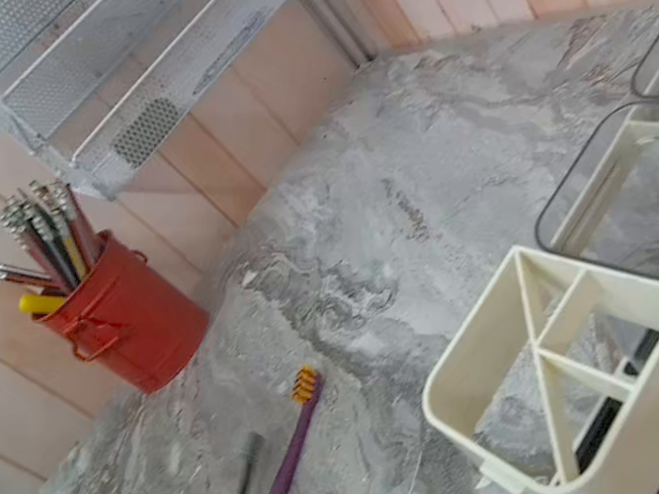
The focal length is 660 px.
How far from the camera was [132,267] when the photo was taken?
25.97 inches

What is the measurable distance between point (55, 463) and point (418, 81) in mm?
545

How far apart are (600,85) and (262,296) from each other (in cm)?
36.1

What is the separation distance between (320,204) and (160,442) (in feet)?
0.844

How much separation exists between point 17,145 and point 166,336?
0.242 metres

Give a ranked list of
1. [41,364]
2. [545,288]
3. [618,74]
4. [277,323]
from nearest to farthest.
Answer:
[545,288] < [618,74] < [277,323] < [41,364]

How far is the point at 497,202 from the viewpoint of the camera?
0.492 m

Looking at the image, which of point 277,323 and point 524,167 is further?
point 277,323

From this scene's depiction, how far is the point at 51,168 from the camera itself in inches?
28.23

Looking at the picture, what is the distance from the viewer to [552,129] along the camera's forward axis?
1.632 feet

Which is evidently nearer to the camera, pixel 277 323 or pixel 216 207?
pixel 277 323

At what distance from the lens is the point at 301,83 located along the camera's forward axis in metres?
0.855

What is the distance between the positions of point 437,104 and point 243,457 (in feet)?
1.184

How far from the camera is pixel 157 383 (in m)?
0.681

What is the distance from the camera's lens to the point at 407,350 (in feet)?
1.511

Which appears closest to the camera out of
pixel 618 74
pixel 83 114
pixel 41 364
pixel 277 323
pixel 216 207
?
pixel 618 74

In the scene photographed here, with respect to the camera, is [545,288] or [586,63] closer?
[545,288]

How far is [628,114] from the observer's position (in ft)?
0.860

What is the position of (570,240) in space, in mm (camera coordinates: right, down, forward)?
(101, -3, 261)

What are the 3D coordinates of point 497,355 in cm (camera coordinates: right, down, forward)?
(6.8, 4.1, 25.7)

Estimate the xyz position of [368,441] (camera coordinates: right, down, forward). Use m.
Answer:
(0.028, 0.118, 0.433)

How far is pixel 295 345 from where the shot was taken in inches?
22.29

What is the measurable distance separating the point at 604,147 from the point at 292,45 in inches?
24.64
